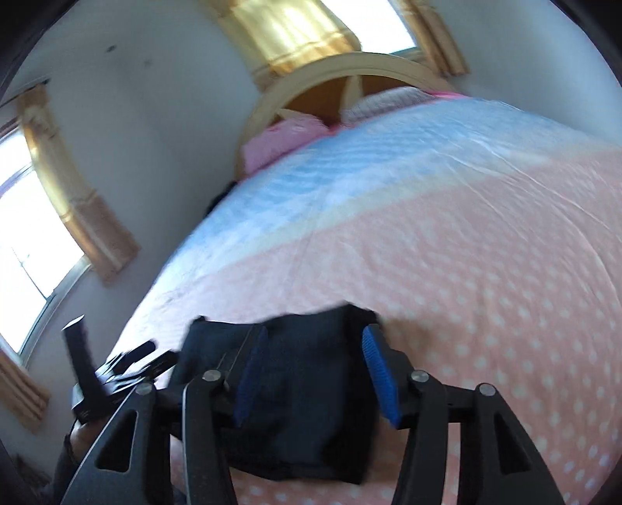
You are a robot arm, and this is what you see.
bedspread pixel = [467, 272]
